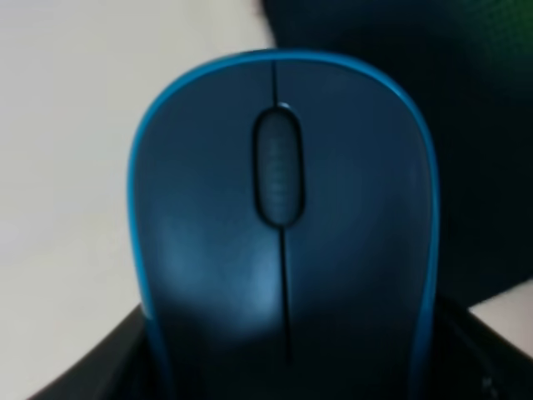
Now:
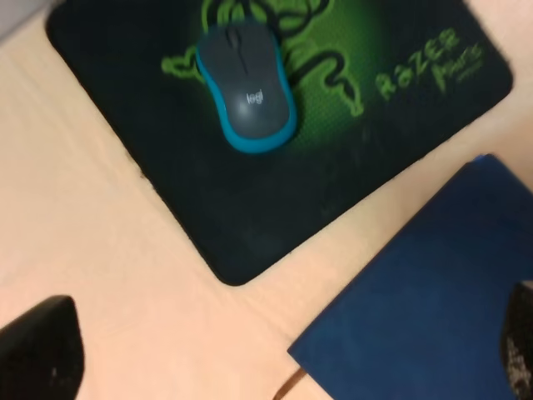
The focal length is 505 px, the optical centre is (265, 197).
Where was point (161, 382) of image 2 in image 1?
out of view
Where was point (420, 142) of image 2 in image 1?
out of view
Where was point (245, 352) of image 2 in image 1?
out of view
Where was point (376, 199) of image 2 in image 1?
out of view
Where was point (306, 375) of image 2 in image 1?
out of view
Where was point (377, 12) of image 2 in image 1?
out of view
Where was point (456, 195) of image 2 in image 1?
out of view
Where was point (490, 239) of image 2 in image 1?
out of view
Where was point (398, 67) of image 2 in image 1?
out of view
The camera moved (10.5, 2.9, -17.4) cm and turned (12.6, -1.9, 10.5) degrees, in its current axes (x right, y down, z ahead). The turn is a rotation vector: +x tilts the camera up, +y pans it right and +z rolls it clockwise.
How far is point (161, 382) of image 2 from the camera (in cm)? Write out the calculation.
Same point in image 1: out of view, so can't triangulate
Depth by eye ≈ 38.3 cm
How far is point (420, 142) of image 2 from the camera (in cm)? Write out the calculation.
Same point in image 1: out of view, so can't triangulate
Depth by eye ≈ 38.2 cm
